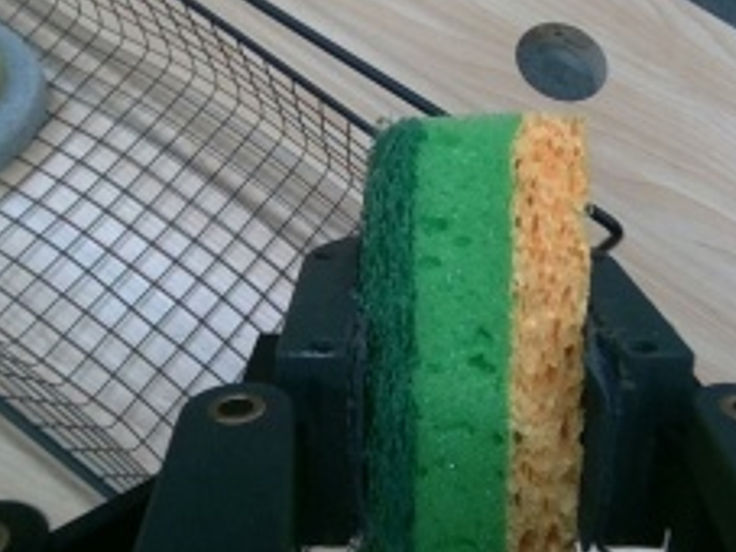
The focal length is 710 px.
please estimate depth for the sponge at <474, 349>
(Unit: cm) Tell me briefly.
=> About 8.0 centimetres from the camera.
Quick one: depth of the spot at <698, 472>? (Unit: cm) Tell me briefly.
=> About 6.9 centimetres from the camera.
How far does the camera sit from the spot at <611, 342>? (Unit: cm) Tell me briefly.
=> Approximately 7.8 centimetres.
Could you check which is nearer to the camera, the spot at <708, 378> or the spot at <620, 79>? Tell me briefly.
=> The spot at <708, 378>, it seems.
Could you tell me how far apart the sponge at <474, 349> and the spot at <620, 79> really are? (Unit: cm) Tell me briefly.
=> They're about 32.5 centimetres apart.
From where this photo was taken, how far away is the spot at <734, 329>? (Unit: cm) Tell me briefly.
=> Close to 31.9 centimetres.
